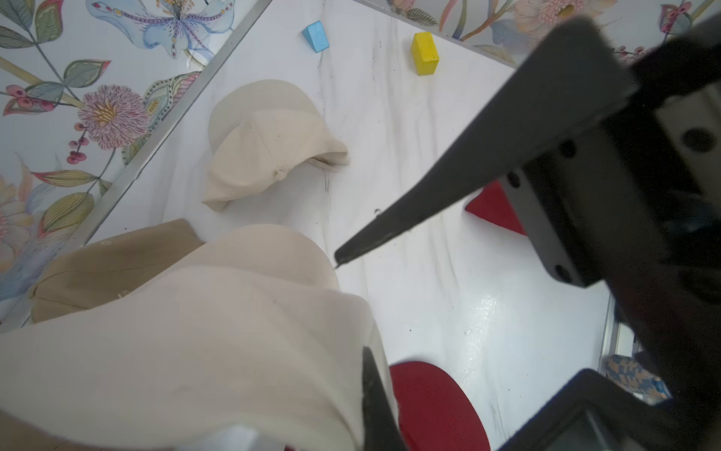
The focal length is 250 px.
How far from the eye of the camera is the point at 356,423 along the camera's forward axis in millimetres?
66

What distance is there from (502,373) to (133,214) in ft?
1.81

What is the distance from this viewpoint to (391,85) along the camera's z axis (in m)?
0.45

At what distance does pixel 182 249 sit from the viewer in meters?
0.33

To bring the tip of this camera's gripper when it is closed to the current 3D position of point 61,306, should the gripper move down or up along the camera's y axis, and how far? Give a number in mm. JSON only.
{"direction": "down", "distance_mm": 20}

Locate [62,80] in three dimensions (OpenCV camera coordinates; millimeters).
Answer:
(-359, -159, 307)

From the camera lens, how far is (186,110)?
42.0 centimetres

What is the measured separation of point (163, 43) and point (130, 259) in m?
0.33

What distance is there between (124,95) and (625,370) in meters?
0.77

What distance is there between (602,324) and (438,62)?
45.2 centimetres

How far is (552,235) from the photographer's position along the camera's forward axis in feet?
0.30

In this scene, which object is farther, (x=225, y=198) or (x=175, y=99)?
(x=175, y=99)

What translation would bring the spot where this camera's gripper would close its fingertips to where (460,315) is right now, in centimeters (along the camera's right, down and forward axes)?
(14.4, 7.3, 25.5)

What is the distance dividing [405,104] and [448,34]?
24.7cm

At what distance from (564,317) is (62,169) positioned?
71.1cm

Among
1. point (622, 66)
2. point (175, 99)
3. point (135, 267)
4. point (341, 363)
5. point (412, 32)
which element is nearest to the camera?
point (622, 66)

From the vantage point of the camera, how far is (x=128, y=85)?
1.225ft

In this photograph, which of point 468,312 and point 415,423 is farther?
point 468,312

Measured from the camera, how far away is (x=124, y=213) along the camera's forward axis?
0.36m

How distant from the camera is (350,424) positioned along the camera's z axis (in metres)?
0.07

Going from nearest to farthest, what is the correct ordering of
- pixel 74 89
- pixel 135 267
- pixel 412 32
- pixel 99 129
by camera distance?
pixel 135 267 → pixel 74 89 → pixel 99 129 → pixel 412 32

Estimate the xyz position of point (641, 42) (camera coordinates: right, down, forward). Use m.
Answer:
(0.479, -0.279, 0.424)

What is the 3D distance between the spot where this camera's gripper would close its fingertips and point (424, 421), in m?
0.27

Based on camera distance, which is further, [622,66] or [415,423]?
[415,423]

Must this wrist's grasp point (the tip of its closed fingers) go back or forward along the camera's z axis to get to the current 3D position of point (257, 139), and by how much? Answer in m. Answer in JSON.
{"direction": "forward", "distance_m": 0.206}

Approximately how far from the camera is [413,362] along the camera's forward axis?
0.33m

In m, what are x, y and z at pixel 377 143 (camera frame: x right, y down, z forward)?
(0.033, -0.118, 0.416)
